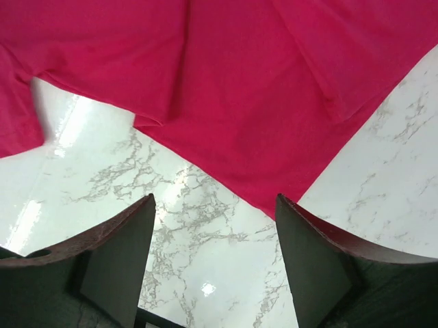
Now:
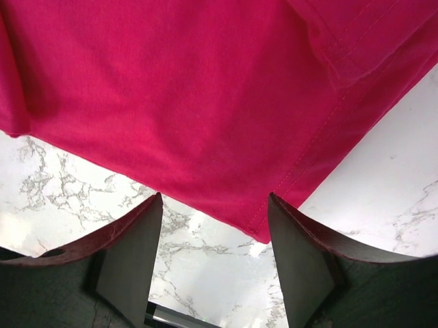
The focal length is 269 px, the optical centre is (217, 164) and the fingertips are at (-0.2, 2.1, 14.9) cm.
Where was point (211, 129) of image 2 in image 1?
[266, 141]
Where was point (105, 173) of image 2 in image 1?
[180, 167]
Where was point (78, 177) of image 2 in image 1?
[156, 169]
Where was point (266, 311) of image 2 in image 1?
[258, 305]
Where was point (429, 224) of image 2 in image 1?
[363, 209]
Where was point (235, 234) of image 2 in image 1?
[258, 220]
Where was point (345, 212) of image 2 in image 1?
[322, 201]
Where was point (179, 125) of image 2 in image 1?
[250, 136]
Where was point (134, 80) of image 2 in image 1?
[235, 107]
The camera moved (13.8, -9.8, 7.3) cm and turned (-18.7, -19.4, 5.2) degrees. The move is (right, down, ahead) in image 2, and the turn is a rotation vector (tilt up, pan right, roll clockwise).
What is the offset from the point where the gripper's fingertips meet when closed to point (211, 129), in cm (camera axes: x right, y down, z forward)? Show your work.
In image 1: (266, 141)
Lens distortion: small
With the camera's turn undone = (266, 141) rotated by (18.7, 19.4, -5.2) degrees = (374, 25)
Parallax in x = 374 - 211 = 163 px
Pixels from centre = 374 - 217 = 157 px
Depth = (focal length * move right - pixels from centre * move ahead) / parallax = (269 * 13.8 - 157 * 7.3) / 163 = (3712.2 - 1146.1) / 163 = 2566.1 / 163 = 15.7 cm
Right of the camera = (x - centre x) * depth / focal length = (211 - 217) * 15.7 / 269 = -0.4 cm
Down from the camera = (y - centre y) * depth / focal length = (129 - 164) * 15.7 / 269 = -2.0 cm
From the fingertips = (right, down, depth) - fingertips = (-0.4, -2.0, 15.7) - (-0.2, 2.1, 14.9) = (-0.2, -4.1, 0.8) cm
Is that point where the fingertips would close? no
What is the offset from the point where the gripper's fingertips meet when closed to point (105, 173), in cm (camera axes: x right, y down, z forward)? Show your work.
In image 1: (180, 167)
Lens distortion: small
With the camera's turn undone = (180, 167) rotated by (18.7, 19.4, -5.2) degrees = (269, 74)
Parallax in x = 269 - 105 = 164 px
Pixels from centre = 269 - 217 = 52 px
Depth = (focal length * move right - pixels from centre * move ahead) / parallax = (269 * 13.8 - 52 * 7.3) / 164 = (3712.2 - 379.6) / 164 = 3332.6 / 164 = 20.3 cm
Right of the camera = (x - centre x) * depth / focal length = (105 - 217) * 20.3 / 269 = -8.5 cm
Down from the camera = (y - centre y) * depth / focal length = (173 - 164) * 20.3 / 269 = 0.7 cm
From the fingertips = (right, down, depth) - fingertips = (-8.5, 0.7, 20.3) - (-0.2, 2.1, 14.9) = (-8.3, -1.4, 5.4) cm
Is that point where the fingertips would close? no
